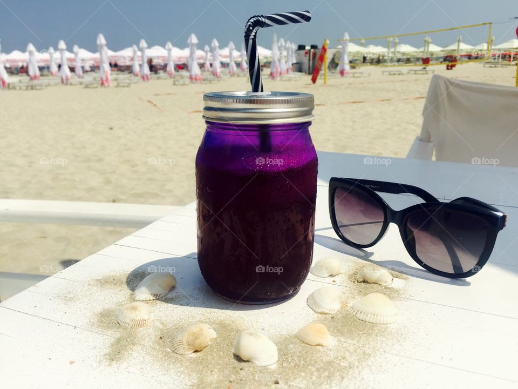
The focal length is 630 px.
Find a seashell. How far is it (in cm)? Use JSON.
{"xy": [375, 309], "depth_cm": 41.0}
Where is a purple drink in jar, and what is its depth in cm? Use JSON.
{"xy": [256, 194], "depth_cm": 38.9}
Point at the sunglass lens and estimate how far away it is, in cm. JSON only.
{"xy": [447, 238], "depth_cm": 47.9}
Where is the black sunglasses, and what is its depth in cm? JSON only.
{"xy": [418, 224], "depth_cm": 48.9}
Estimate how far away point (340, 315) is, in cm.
41.4
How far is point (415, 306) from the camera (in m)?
0.426
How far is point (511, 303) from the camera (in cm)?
42.7
